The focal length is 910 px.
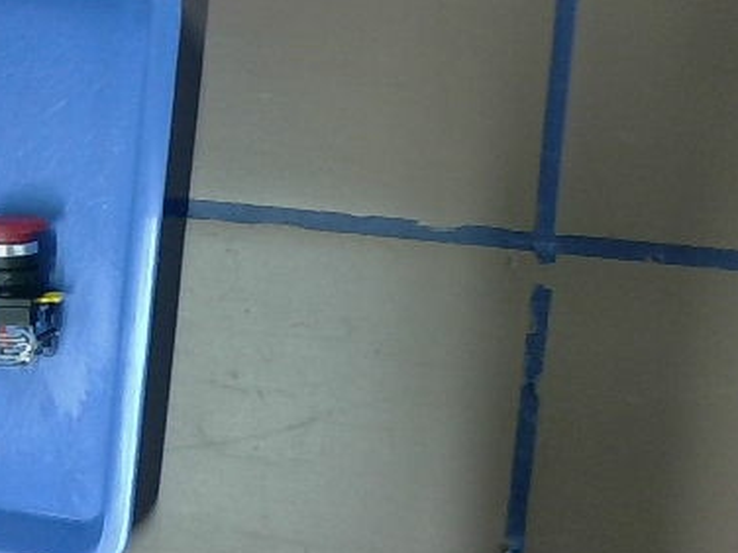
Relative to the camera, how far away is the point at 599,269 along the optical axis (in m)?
0.460

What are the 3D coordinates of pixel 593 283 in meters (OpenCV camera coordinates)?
(0.110, 0.003, 0.460)

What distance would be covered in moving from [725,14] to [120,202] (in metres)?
0.310

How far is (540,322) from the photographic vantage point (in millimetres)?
464

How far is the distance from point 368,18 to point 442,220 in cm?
10.7

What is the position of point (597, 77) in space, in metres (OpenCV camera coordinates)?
(0.110, -0.096, 0.449)

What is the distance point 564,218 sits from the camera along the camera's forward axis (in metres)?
0.458

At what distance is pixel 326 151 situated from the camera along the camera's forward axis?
1.506 ft

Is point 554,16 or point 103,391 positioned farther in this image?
point 103,391

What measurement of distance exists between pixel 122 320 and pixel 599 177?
246 mm

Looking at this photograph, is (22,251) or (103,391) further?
(103,391)

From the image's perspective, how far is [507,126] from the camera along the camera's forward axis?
45.4cm

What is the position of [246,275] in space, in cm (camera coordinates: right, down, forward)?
(-6.4, -0.1, 46.8)

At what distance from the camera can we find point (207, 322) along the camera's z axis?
47.2 centimetres

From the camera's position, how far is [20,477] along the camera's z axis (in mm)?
485

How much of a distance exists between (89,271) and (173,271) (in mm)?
46

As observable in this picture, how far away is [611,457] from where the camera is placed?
0.470 metres

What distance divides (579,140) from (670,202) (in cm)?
5.3

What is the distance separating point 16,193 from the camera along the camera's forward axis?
1.539 ft

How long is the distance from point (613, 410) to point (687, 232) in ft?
0.312
